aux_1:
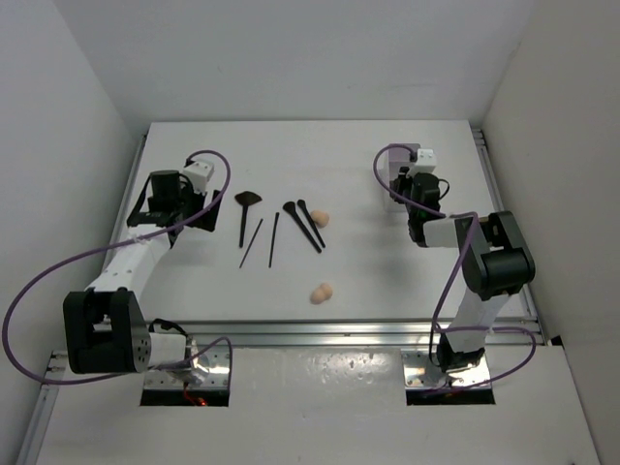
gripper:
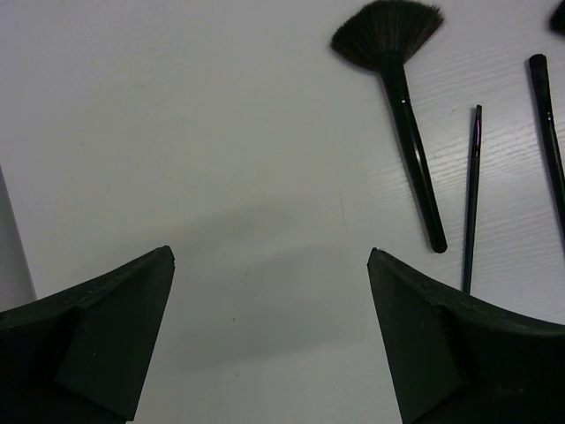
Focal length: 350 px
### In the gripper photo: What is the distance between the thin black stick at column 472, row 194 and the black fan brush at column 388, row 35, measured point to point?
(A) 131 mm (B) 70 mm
A

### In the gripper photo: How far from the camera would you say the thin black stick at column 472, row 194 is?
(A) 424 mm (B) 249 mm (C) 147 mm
B

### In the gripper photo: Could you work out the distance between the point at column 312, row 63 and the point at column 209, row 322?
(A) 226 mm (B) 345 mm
A

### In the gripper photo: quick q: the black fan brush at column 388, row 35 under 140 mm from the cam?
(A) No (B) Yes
A

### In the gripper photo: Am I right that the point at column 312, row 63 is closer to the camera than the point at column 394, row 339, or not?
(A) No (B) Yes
A

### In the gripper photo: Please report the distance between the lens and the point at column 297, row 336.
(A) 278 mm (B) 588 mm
A

